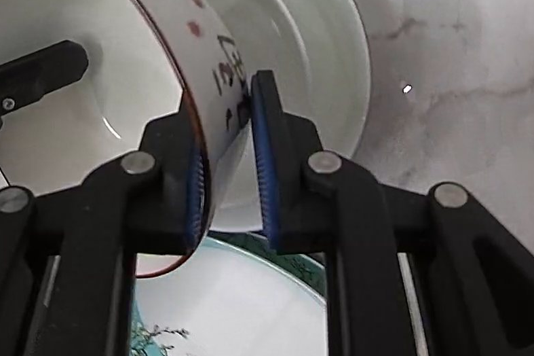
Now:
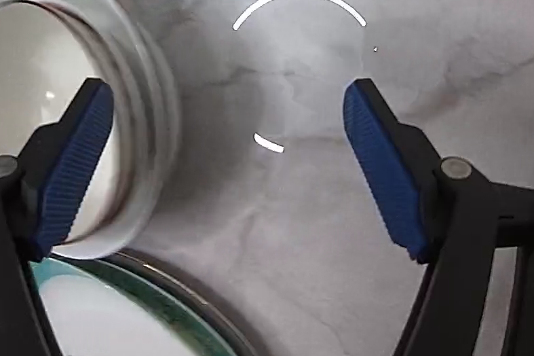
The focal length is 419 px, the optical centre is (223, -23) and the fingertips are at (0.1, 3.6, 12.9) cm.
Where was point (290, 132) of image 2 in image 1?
[457, 86]
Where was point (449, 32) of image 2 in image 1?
out of view
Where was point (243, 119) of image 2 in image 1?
[410, 72]
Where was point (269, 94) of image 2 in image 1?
[439, 47]
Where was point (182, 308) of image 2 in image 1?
[322, 273]
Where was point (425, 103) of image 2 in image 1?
out of view
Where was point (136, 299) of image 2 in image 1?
[271, 265]
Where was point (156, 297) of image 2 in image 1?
[292, 262]
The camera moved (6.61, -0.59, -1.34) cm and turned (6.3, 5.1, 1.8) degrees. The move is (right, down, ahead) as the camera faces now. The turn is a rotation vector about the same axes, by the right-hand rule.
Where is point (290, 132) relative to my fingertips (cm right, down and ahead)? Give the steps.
Same point in image 1: (457, 86)
Lens distortion: too large to triangulate
Estimated depth ≈ 18.9 cm
Right of the camera ≈ 3.2 cm
Down from the camera ≈ 7.4 cm
Offset = (right, down, depth) - fingertips = (3.2, 7.4, 18.9) - (0.1, 3.6, 12.9) = (3.1, 3.8, 6.0) cm
Between the fingers? no
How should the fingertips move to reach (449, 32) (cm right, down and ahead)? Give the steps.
Same point in image 1: out of view, so can't triangulate
Estimated depth ≈ 16.7 cm
Right of the camera ≈ 10.1 cm
Down from the camera ≈ 2.5 cm
Offset = (right, down, depth) - fingertips = (10.1, 2.5, 16.7) - (0.1, 3.6, 12.9) = (10.0, -1.1, 3.8) cm
Between the fingers? no
